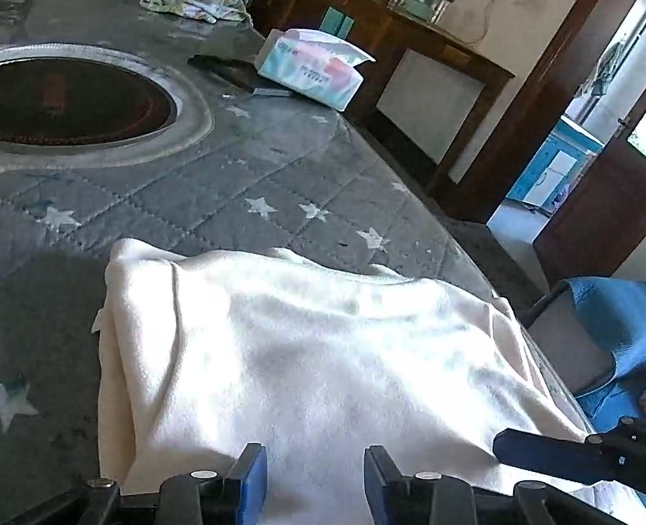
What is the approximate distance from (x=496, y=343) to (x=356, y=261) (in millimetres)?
113

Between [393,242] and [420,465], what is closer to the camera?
[420,465]

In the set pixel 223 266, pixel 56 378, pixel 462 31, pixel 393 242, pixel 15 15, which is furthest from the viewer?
pixel 462 31

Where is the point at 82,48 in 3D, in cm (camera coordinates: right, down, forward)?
(-28.3, -26.9, 48.2)

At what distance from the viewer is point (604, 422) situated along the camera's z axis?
0.924m

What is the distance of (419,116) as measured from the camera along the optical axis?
2.452m

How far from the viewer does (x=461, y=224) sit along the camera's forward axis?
2.277m

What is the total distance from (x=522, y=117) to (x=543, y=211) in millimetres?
1323

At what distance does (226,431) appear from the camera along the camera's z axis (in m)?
0.161

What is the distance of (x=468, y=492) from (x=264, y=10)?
14.440 feet

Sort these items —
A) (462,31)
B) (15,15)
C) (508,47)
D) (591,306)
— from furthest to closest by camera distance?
(462,31), (508,47), (591,306), (15,15)

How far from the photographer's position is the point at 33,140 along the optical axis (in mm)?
303

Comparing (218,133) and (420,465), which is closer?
(420,465)

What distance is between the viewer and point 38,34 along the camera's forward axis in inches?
18.86

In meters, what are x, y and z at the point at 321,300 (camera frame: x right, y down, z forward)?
(-0.001, 0.020, 0.252)

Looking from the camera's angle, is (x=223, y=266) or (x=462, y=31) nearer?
(x=223, y=266)

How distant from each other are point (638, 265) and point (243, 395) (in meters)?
1.795

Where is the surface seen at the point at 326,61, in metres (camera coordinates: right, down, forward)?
(0.005, -0.246, 0.543)

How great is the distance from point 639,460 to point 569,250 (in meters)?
2.082

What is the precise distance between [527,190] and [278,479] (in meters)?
3.042

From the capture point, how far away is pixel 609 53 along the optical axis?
282.8cm

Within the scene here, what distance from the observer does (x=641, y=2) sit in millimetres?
2504

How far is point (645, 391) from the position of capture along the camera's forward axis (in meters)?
1.077
